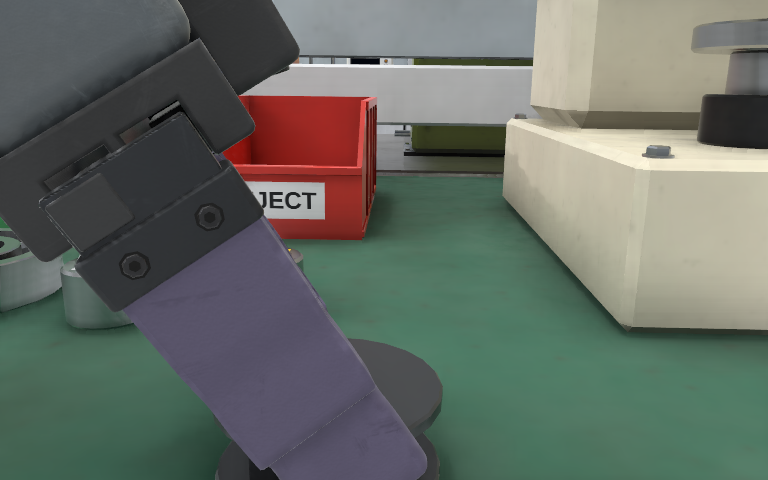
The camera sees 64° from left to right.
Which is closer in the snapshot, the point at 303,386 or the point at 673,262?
the point at 303,386

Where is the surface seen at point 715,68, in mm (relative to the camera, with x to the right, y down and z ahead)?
(260, -134, 481)

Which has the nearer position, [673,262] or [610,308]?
[673,262]

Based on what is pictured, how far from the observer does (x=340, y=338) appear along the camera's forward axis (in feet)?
0.403

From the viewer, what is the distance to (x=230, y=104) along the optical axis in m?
0.119

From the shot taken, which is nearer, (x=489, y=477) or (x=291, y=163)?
(x=489, y=477)

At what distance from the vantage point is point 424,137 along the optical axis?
1077 millimetres

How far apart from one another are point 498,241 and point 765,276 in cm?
22.1

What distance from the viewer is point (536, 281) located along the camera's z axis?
1.315ft

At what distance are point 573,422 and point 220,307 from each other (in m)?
0.167

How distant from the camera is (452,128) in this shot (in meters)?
1.072

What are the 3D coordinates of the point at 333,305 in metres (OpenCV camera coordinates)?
(-0.029, 0.038, 0.353)

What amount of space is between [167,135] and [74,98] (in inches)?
0.86

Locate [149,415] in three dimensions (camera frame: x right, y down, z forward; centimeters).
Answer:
(-8.9, 6.7, 23.4)

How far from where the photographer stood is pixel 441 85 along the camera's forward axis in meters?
0.829

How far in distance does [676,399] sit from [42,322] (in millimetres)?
308

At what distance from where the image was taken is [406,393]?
0.614ft

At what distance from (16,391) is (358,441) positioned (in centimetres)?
18.7

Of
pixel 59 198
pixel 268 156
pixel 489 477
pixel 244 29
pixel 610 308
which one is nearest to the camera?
pixel 59 198

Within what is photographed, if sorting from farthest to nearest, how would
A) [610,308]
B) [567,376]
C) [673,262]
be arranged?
[610,308] > [673,262] > [567,376]

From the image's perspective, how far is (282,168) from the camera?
487 millimetres

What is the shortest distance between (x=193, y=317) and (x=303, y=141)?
2.045 ft

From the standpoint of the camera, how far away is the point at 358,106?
707mm
